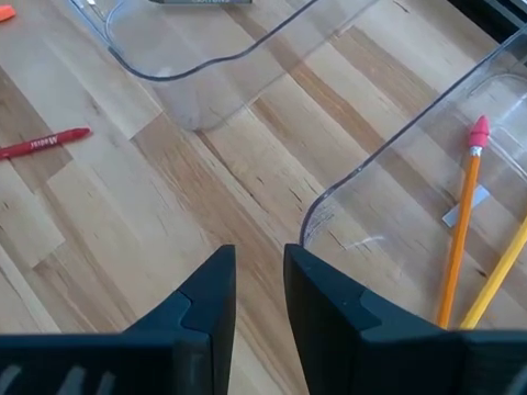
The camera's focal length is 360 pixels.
Question: If the robot turns its camera a little to the right, does the red crayon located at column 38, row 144 move toward the middle of the view?
Answer: No

Question: Want the red crayon farther from the image centre? Push it from which side, left or right?
Answer: Right

